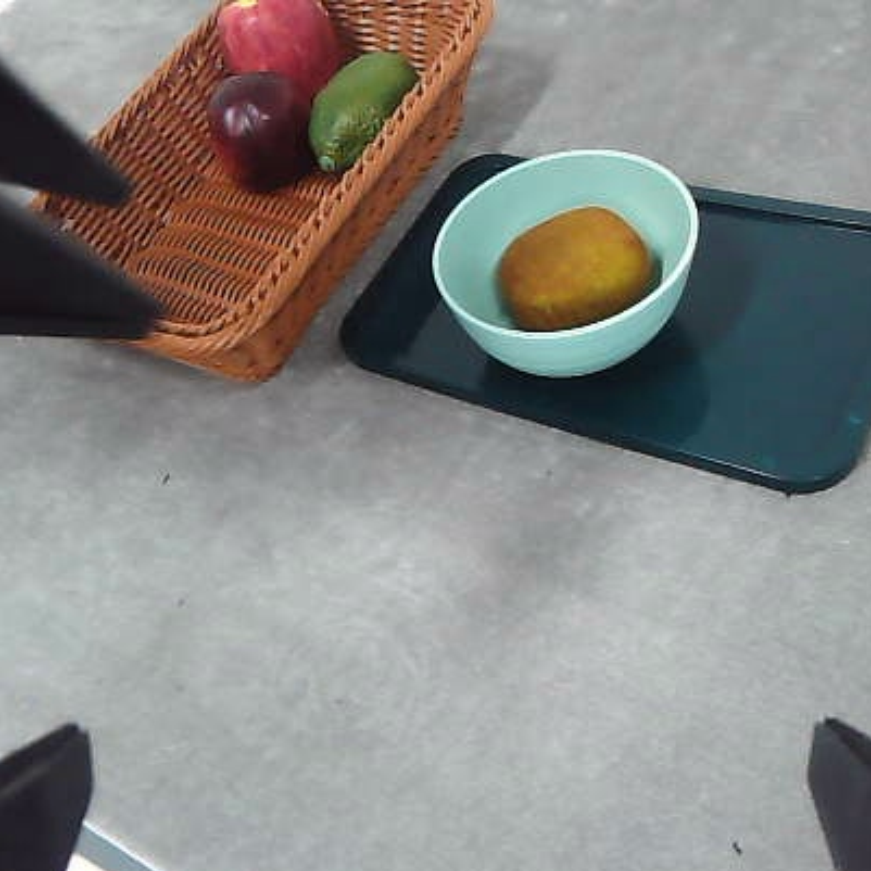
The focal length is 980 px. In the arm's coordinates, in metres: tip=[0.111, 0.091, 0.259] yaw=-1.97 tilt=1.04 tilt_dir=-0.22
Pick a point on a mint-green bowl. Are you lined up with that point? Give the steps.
Mint-green bowl: pixel (546, 185)
Going straight down, the gripper lands: below the image
Offset right in the image ~ -0.005 m
Offset up in the image ~ 0.370 m
Image right, in the arm's axes = (cos(yaw), sin(yaw)) = (cos(-1.97), sin(-1.97)) = (-0.389, -0.921)
Image up, in the arm's axes = (-sin(yaw), cos(yaw)) = (0.921, -0.389)
Move = offset right * image right + offset up * image up = -0.005 * (-0.389, -0.921) + 0.370 * (0.921, -0.389) = (0.343, -0.139) m
New position = tip + move = (0.111, 0.091) + (0.343, -0.139) = (0.454, -0.048) m
Length of the move = sqrt(0.343**2 + (-0.139)**2) = 0.370 m
Lined up (within 0.02 m)? 0.370 >= 0.02, so no
